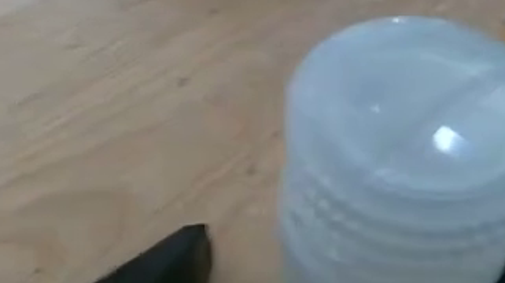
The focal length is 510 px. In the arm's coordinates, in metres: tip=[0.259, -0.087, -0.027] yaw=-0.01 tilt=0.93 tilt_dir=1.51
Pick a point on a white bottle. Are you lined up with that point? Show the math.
White bottle: pixel (419, 203)
Where the gripper would land, going straight down: (344, 241)
Error right in the image ≈ 0.000 m
Error up in the image ≈ -0.017 m (measured in the arm's xy plane; from this camera angle, the point appears above the landing spot)
Image right, in the arm's axes = (cos(yaw), sin(yaw)) = (cos(-0.01), sin(-0.01)) = (1.000, -0.010)
Image up, in the arm's axes = (-sin(yaw), cos(yaw)) = (0.010, 1.000)
Move = error right × image right + error up × image up = 0.000 × (1.000, -0.010) + (-0.017) × (0.010, 1.000) = (0.000, -0.017) m
New position = tip + move = (0.259, -0.087) + (0.000, -0.017) = (0.259, -0.104) m
Length of the move = √(0.000² + (-0.017)²) = 0.017 m
Lined up (within 0.02 m)? 0.017 < 0.02, so yes
